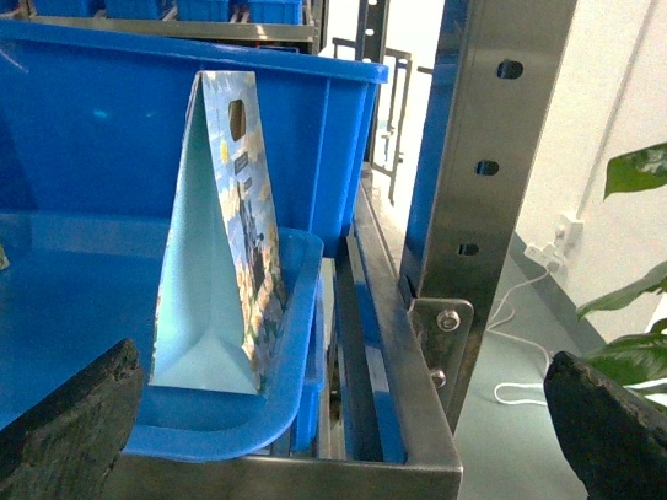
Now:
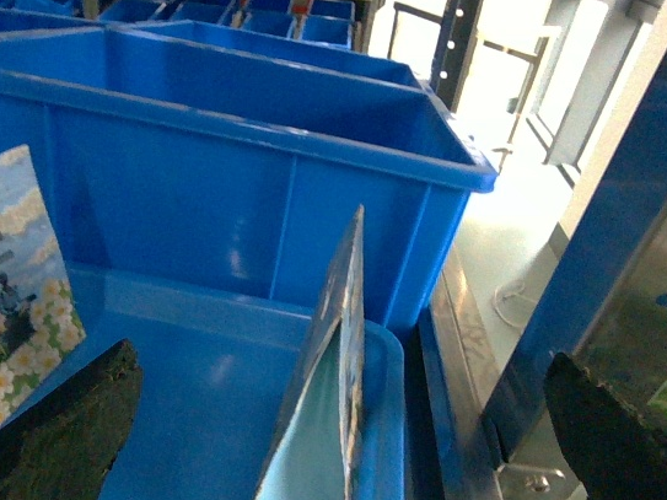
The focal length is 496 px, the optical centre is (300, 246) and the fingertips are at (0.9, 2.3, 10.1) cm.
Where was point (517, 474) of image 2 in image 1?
[428, 310]
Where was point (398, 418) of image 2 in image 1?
[314, 280]
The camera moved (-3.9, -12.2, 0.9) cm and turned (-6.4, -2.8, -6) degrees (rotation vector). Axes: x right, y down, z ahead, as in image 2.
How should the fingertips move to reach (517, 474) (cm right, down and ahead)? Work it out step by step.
Match in image 1: (428, 310)
Lens distortion: small
Without the rotation = (428, 310) rotated by (6.4, 2.8, 6) degrees = (448, 269)
Shift in y = 269 - 474 = -205 px
Pixels from centre = 269 - 246 = 23 px
Depth = (focal length * move down - pixels from centre * move ahead) / shift = (496 * (-12.2) - 23 * 0.9) / (-205) = (-6051.2 - 20.7) / (-205) = -6071.9 / (-205) = 29.6 cm
Right of the camera: about 13.1 cm
Down from the camera: about 13.7 cm
From the fingertips = (right, down, depth) - fingertips = (13.1, 13.7, 29.6) - (0.9, 2.3, 10.1) = (12.2, 11.4, 19.5) cm
Between the fingers? no
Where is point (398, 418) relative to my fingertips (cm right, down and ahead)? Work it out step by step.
Match in image 1: (314, 280)
Lens distortion: small
Without the rotation = (314, 280) rotated by (6.4, 2.8, 6) degrees = (338, 227)
Shift in y = 227 - 418 = -191 px
Pixels from centre = 227 - 246 = -19 px
Depth = (focal length * move down - pixels from centre * move ahead) / shift = (496 * (-12.2) - (-19) * 0.9) / (-191) = (-6051.2 - (-17.1)) / (-191) = -6034.1 / (-191) = 31.6 cm
Right of the camera = (x - centre x) * depth / focal length = (398 - 300) * 31.6 / 496 = 6.2 cm
Down from the camera = (y - centre y) * depth / focal length = (418 - 246) * 31.6 / 496 = 11.0 cm
From the fingertips = (right, down, depth) - fingertips = (6.2, 11.0, 31.6) - (0.9, 2.3, 10.1) = (5.3, 8.7, 21.5) cm
Between the fingers? no
